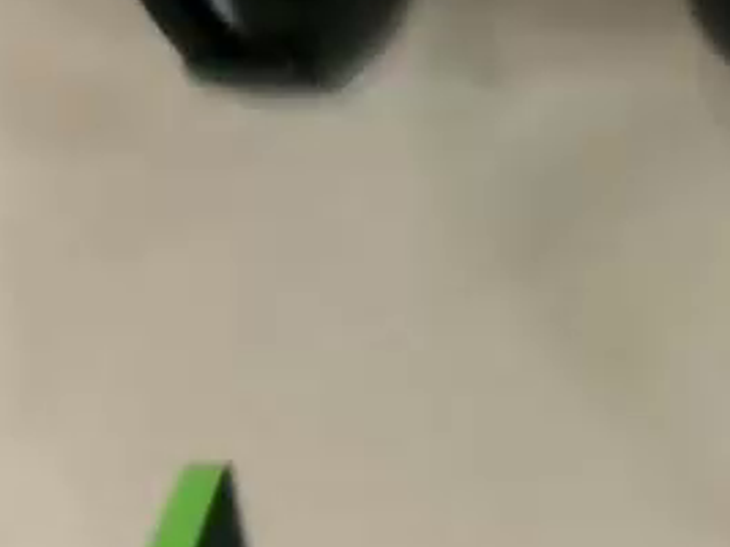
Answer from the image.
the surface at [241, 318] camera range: 14in
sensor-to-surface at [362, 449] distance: 15in
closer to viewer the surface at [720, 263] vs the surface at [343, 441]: The surface at [720, 263]
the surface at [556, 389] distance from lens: 14in
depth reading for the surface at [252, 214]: 13in
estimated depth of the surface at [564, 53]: 11in
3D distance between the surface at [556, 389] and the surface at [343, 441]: 3in
